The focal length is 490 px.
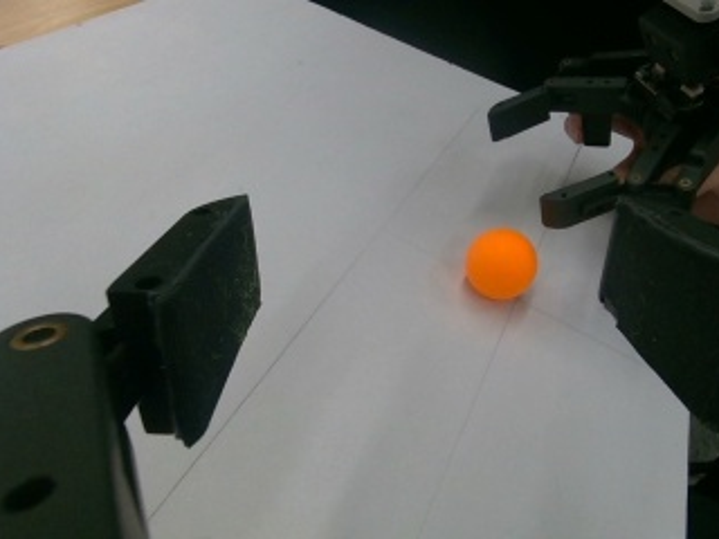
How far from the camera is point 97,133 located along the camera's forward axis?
12.53 inches

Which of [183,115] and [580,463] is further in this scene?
[183,115]

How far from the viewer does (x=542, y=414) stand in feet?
0.775

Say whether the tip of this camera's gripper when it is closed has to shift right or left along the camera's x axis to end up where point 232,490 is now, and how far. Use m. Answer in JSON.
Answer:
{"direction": "left", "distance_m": 0.063}

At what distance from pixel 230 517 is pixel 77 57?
34.5cm

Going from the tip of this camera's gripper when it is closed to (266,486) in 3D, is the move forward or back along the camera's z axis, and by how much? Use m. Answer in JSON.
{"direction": "forward", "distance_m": 0.090}

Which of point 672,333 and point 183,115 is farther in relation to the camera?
point 183,115

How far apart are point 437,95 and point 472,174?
109mm

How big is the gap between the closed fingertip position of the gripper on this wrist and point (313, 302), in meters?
0.159

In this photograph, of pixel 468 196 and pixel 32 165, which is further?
pixel 468 196

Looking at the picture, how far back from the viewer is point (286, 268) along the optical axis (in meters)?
0.271

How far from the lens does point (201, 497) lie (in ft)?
0.628

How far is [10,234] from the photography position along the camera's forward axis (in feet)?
0.845

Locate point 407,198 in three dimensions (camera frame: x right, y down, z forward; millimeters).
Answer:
(33, -48, 327)

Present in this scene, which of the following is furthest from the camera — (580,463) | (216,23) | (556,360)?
(216,23)

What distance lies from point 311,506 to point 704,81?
28.5cm

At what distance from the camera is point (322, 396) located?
0.740 ft

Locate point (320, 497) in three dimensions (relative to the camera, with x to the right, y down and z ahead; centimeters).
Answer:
(-1.5, 9.2, 19.7)

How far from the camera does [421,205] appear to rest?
325 millimetres

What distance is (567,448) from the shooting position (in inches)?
8.90

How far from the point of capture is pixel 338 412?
222 mm

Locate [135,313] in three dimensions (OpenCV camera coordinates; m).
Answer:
(-0.032, 0.006, 0.074)

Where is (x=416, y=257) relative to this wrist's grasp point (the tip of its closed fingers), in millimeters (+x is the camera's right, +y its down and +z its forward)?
(21, -3, 187)

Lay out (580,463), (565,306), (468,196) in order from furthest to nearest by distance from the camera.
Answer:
(468,196), (565,306), (580,463)

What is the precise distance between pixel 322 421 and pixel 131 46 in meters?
0.339

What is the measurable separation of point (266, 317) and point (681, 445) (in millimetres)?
222

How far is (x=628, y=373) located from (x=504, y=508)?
113 millimetres
